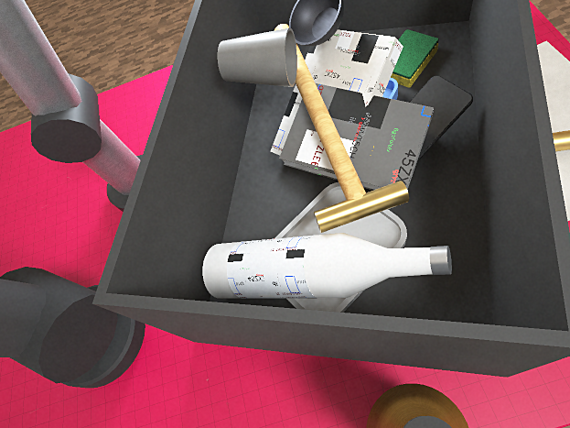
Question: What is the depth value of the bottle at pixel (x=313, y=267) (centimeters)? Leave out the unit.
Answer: 44.7

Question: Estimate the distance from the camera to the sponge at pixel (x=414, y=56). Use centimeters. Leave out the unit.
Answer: 66.2

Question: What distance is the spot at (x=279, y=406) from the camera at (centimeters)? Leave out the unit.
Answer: 49.9

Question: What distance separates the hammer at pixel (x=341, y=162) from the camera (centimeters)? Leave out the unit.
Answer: 48.7

